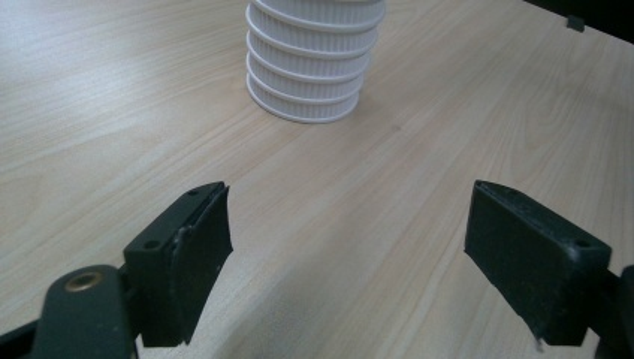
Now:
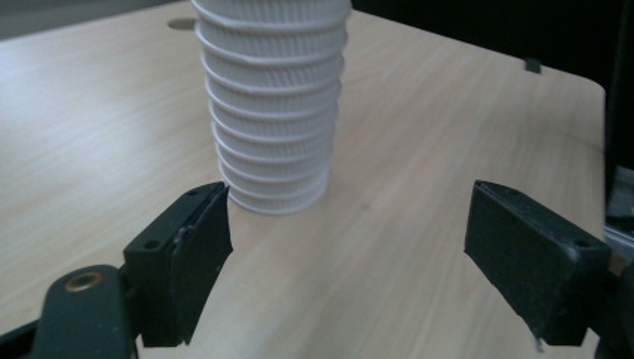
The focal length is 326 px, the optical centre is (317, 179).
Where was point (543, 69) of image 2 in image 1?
[586, 29]
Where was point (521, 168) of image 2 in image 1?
[557, 115]
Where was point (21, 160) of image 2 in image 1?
[30, 37]
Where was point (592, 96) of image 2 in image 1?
out of view
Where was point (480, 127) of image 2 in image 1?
[518, 73]
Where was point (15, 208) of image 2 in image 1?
[25, 81]
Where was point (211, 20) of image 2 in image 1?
out of view
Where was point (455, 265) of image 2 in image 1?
hidden
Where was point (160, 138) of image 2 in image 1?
[181, 37]
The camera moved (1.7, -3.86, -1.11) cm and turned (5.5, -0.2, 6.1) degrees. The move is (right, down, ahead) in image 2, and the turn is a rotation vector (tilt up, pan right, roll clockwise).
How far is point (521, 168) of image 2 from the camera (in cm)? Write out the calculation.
In image 1: (557, 115)
Lens distortion: small
Without the rotation = (557, 115) rotated by (-5.5, 0.2, -6.1) degrees = (548, 122)
Shift in y = 122 − 168 = -46 px
Pixels from centre = 122 − 179 = -57 px
Depth = (focal length × move down − pixels from centre × move ahead) / shift = (326 × (-3.86) − (-57) × (-1.11)) / (-46) = (-1258.36 − 63.27) / (-46) = -1321.63 / (-46) = 28.7 cm
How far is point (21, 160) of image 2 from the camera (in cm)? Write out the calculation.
In image 1: (30, 37)
Lens distortion: small
Without the rotation = (30, 37) rotated by (-5.5, 0.2, -6.1) degrees = (30, 103)
Shift in y = 103 − 160 = -57 px
Pixels from centre = 103 − 179 = -76 px
Depth = (focal length × move down − pixels from centre × move ahead) / shift = (326 × (-3.86) − (-76) × (-1.11)) / (-57) = (-1258.36 − 84.36) / (-57) = -1342.72 / (-57) = 23.6 cm
